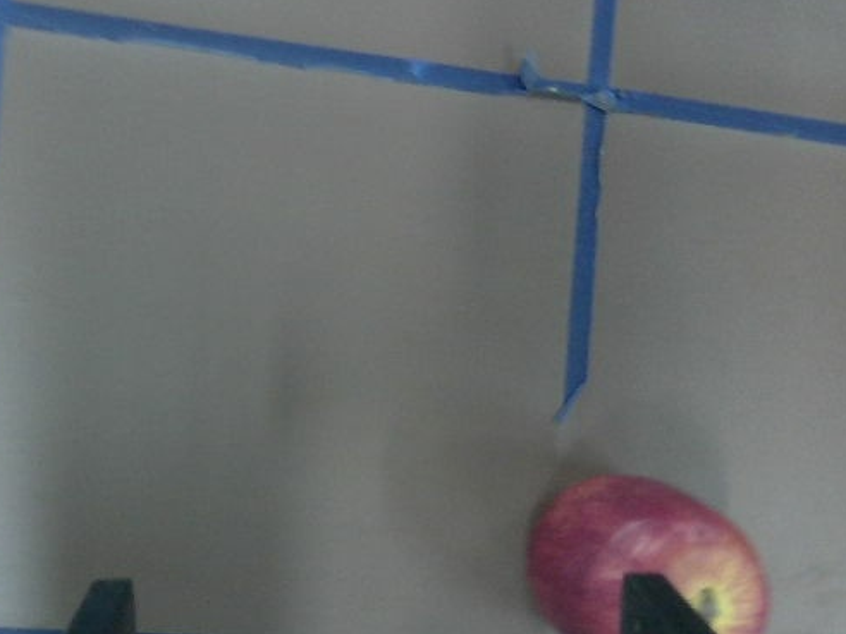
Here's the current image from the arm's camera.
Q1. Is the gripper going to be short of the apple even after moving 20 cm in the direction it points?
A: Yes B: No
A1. B: No

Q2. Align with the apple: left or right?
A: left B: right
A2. B: right

